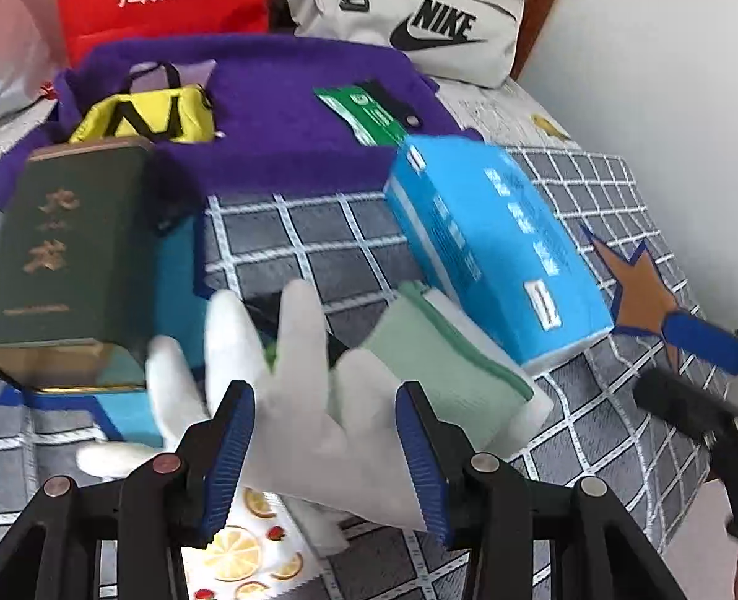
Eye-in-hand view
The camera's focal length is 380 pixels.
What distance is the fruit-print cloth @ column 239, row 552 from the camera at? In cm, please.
12.6 centimeters
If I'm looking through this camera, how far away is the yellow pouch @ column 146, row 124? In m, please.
0.220 meters
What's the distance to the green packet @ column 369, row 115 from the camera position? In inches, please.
12.3 inches
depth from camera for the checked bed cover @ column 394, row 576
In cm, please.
14.6 centimeters
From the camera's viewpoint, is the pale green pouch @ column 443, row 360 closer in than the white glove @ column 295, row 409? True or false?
false
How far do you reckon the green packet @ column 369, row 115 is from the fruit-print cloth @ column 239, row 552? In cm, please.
33.3 centimeters
